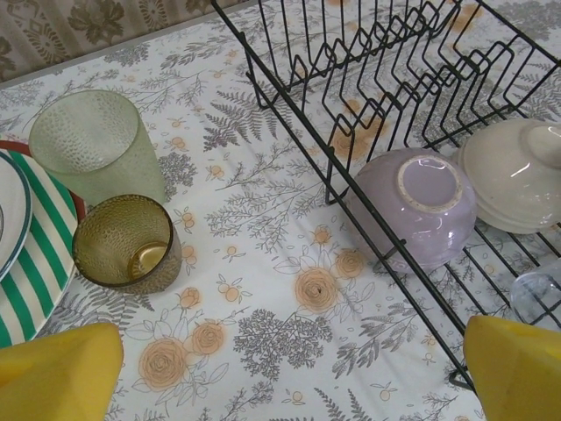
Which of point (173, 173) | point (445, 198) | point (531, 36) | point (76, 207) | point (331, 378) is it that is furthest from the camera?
point (531, 36)

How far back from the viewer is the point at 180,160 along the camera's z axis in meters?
0.375

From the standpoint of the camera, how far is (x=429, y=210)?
0.258 metres

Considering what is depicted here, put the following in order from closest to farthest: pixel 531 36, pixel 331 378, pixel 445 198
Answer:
pixel 445 198
pixel 331 378
pixel 531 36

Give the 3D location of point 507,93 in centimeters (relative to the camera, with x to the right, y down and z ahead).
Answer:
(29.0, -15.2, 43.7)

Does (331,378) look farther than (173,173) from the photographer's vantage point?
No

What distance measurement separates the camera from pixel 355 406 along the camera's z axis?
0.279 m

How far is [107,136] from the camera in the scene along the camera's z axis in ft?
1.009

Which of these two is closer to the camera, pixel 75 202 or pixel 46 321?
pixel 46 321

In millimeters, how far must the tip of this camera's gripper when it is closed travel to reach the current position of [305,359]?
221

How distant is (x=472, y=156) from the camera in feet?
1.030

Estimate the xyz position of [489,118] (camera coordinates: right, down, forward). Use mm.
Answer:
(254, -113, 416)

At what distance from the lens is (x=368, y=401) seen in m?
0.281

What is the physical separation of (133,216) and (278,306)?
150 millimetres

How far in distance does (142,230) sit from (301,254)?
0.494 ft

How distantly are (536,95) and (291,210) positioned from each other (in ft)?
1.190

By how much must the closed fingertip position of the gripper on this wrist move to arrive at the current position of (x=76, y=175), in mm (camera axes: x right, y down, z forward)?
(-143, -58, 138)

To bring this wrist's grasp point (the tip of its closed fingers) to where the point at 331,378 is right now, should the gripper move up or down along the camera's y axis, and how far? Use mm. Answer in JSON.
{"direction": "down", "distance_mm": 108}

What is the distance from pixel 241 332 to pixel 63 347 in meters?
0.238

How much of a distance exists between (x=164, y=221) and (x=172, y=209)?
7.0 centimetres

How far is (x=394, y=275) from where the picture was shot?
26.5cm

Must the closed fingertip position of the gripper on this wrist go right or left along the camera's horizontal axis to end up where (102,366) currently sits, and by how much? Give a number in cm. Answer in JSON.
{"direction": "left", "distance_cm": 4.8}

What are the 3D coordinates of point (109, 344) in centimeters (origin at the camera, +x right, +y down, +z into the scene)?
(-4.6, 3.5, 8.9)

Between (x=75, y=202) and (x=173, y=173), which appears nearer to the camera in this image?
(x=75, y=202)

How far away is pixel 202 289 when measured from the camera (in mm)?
316

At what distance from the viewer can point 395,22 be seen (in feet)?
1.604

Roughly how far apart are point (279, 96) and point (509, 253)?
1.010 ft
